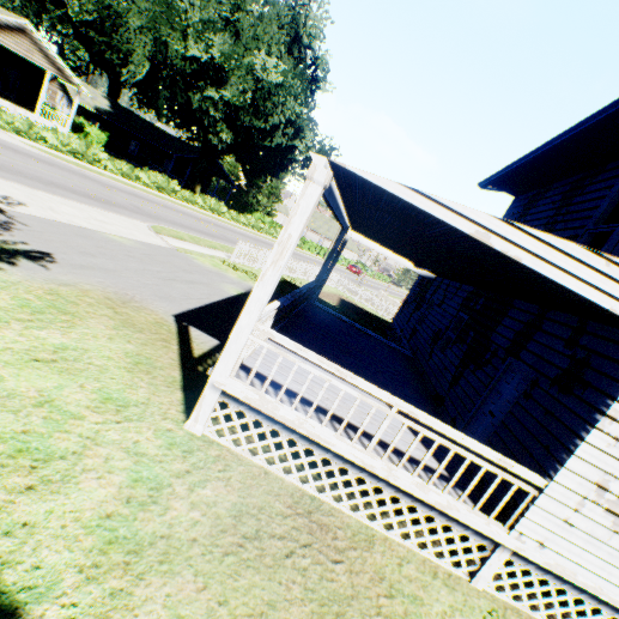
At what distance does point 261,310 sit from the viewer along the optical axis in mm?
5518

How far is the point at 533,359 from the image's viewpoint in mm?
7383

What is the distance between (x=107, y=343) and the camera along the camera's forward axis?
708 centimetres

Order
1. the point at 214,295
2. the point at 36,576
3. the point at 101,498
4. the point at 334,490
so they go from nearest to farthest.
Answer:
the point at 36,576 < the point at 101,498 < the point at 334,490 < the point at 214,295

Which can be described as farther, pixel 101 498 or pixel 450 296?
pixel 450 296

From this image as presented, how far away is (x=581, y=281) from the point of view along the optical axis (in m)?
4.91

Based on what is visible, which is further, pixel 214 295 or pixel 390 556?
pixel 214 295

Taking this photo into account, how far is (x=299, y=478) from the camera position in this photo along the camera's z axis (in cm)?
608

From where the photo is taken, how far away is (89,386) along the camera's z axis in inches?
224

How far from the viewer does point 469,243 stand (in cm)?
555

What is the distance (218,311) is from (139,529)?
8.44 metres

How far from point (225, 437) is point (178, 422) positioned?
77 cm

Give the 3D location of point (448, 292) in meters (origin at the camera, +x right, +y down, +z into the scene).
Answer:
(5.68, -0.65, 15.74)

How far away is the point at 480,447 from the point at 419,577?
207 centimetres

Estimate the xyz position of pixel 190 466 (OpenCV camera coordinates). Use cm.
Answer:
(-163, 217, 515)

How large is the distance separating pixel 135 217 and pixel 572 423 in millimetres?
19550

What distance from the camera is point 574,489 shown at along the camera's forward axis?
17.3 feet

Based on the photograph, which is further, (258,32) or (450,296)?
(258,32)

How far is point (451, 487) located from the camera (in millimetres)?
6256

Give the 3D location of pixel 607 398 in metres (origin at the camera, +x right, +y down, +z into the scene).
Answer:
(4.10, 1.23, 5.20)

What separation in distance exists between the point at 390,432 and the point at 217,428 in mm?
3292

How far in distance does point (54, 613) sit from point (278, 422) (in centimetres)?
336

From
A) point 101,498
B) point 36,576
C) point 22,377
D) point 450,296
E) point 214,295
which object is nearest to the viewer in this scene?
point 36,576
